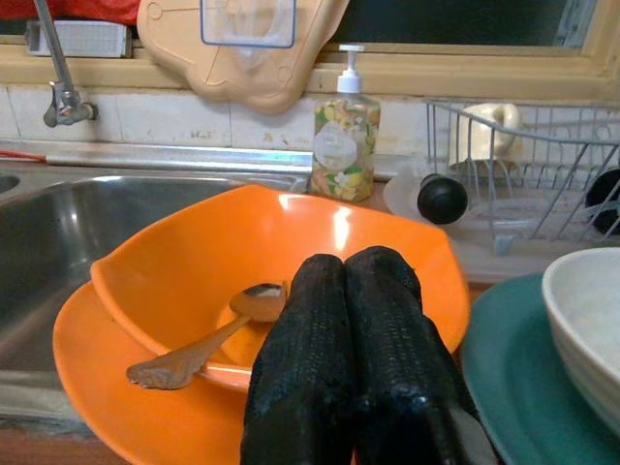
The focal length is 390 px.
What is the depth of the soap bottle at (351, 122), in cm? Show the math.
Real size ≈ 7.7 cm
Endpoints: (315, 119), (377, 125)
Apparent size = √((377 − 315)² + (125 − 119)²) = 62 px
Depth = focal length × real size ÷ apparent size = 390 × 7.7 ÷ 62 = 48.4 cm
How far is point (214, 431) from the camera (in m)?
0.177
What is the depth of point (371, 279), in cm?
8.2
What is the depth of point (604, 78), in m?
0.534
